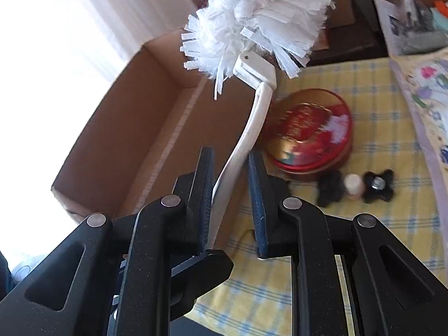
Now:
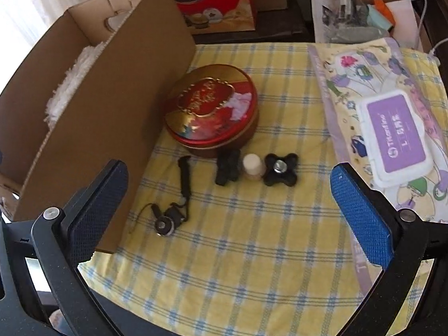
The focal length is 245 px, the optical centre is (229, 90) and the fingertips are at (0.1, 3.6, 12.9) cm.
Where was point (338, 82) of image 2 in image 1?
[421, 94]
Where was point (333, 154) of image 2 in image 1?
[425, 166]
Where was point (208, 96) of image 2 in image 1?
[306, 122]
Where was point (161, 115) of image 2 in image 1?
[260, 143]
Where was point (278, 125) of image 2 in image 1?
[372, 143]
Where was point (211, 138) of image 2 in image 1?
[313, 162]
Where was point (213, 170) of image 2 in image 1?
[314, 192]
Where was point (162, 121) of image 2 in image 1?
[261, 149]
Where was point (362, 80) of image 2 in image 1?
[443, 90]
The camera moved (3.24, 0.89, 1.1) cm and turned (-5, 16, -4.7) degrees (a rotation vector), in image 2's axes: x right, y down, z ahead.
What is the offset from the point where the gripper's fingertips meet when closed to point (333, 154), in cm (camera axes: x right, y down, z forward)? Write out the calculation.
In image 1: (425, 166)
Lens distortion: too large to triangulate
Depth by eye ≈ 24.8 cm
Right of the camera ≈ 11.6 cm
Down from the camera ≈ 7.1 cm
From the fingertips = (right, down, depth) - fingertips = (11.6, 7.1, 24.8) - (0.1, 3.6, 12.9) = (11.5, 3.5, 11.9) cm
Between the fingers? no
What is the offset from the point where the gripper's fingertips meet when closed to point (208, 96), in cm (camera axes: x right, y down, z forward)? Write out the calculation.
In image 1: (306, 122)
Lens distortion: too large to triangulate
Depth by eye ≈ 27.5 cm
Right of the camera = (x - centre x) × depth / focal length = (208 - 229) × 27.5 / 245 = -2.4 cm
Down from the camera = (y - centre y) × depth / focal length = (96 - 90) × 27.5 / 245 = 0.7 cm
From the fingertips = (right, down, depth) - fingertips = (-2.4, 0.7, 27.5) - (0.1, 3.6, 12.9) = (-2.5, -2.9, 14.6) cm
Between the fingers? no
